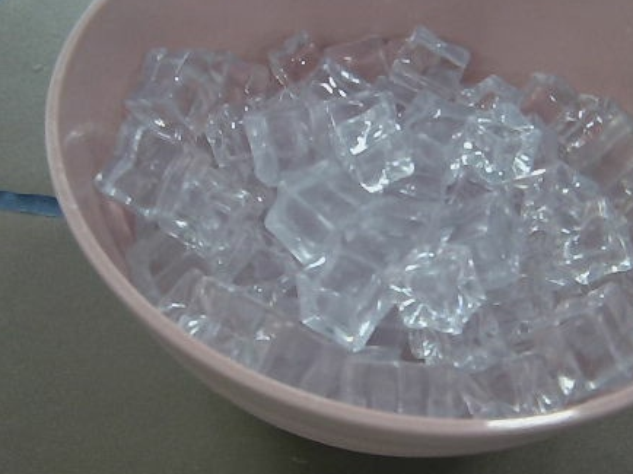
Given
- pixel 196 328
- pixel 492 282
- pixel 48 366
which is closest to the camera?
pixel 196 328

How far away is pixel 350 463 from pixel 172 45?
0.156 m

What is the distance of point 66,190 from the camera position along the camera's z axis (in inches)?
6.52

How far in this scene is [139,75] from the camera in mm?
228

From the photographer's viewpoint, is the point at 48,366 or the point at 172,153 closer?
the point at 172,153

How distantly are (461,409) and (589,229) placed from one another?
0.076 m

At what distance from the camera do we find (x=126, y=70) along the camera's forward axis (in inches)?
8.72

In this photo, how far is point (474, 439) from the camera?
14.1 cm

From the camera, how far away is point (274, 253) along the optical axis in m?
0.202

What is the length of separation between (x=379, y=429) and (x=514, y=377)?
57 mm

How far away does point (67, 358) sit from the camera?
0.793 ft

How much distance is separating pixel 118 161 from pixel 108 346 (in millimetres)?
78

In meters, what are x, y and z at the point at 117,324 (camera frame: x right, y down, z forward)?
(-0.073, 0.032, 0.251)

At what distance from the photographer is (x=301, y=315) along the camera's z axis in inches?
7.35

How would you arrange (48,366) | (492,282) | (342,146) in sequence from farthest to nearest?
1. (48,366)
2. (342,146)
3. (492,282)

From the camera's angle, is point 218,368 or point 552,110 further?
point 552,110

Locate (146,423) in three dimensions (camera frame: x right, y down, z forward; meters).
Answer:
(-0.057, 0.063, 0.230)

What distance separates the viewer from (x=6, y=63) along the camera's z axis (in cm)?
32.7

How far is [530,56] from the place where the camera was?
0.265 m

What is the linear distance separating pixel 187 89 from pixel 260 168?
0.131 feet

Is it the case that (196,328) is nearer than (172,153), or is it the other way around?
(196,328)

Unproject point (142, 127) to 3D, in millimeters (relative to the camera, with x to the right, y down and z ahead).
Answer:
(-53, -33, 208)

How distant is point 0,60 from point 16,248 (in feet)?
0.373
